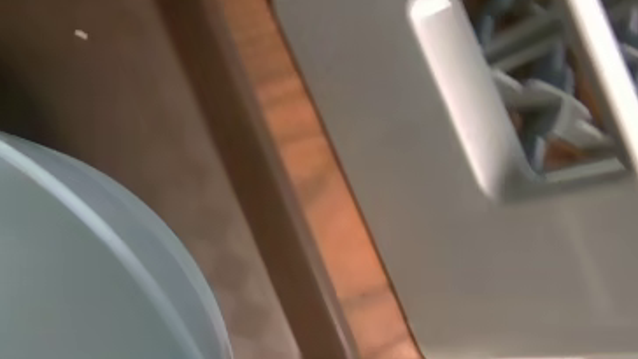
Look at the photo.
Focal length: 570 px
**depth of pixel (595, 98)**
14.1 cm

**How far back from the lens is pixel (204, 193)?**
18.6 cm

**Determine whether pixel (230, 95) or pixel (631, 328) is closer to the camera.**
pixel (631, 328)

**How far is pixel (221, 95) from me, looking through this camera?**
19.5 cm

**Now find how far pixel (242, 247) is from pixel (230, 95).**
5.3 cm

**I'd like to know the distance between pixel (631, 328) and pixel (221, 95).**
13.5 cm

